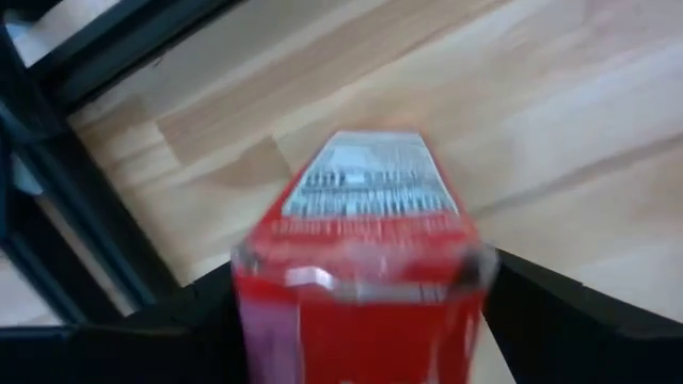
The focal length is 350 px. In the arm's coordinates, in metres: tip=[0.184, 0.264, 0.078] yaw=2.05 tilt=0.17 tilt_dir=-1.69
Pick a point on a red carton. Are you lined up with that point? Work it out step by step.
Red carton: pixel (363, 266)
Where the gripper would land: (376, 255)
Offset right in the image ≈ 0.001 m
Offset up in the image ≈ 0.021 m (as if seen from straight overhead; perspective puts the point's pixel below the landing spot)
Image right, in the arm's axes = (cos(yaw), sin(yaw)) = (cos(2.05), sin(2.05)) = (-0.461, 0.887)
Image up, in the arm's axes = (-sin(yaw), cos(yaw)) = (-0.887, -0.461)
Move = offset right × image right + offset up × image up = 0.001 × (-0.461, 0.887) + 0.021 × (-0.887, -0.461) = (-0.019, -0.009) m
Goal = tip + move = (0.184, 0.264) + (-0.019, -0.009) = (0.165, 0.255) m
Distance to move = √((-0.019)² + (-0.009)²) = 0.021 m
Lined up (within 0.02 m)? 0.021 ≥ 0.02, so no
